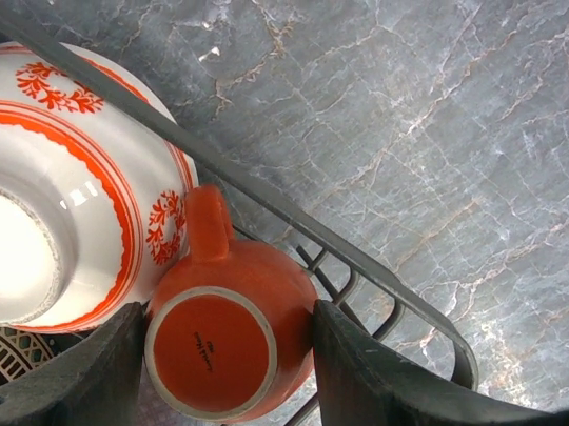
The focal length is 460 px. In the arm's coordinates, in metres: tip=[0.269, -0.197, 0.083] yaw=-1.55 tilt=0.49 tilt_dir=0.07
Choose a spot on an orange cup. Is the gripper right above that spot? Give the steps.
Orange cup: pixel (230, 306)
Spot straight below the gripper: (236, 309)
Gap right in the picture ~ -0.001 m
Gap up in the picture ~ 0.014 m
Picture right, in the arm's axes = (cos(yaw), sin(yaw)) = (cos(-1.55), sin(-1.55)) = (0.021, -1.000)
Picture up, in the arm's axes = (-sin(yaw), cos(yaw)) = (1.000, 0.021)
Move = gap right * picture right + gap up * picture up = -0.001 * (0.021, -1.000) + 0.014 * (1.000, 0.021) = (0.014, 0.001) m
Target = tip + move = (0.269, -0.197) + (0.014, 0.001) = (0.283, -0.196) m
Distance to move = sqrt(0.014**2 + 0.001**2) = 0.014 m
Lined up (within 0.02 m)? 0.014 < 0.02, so yes
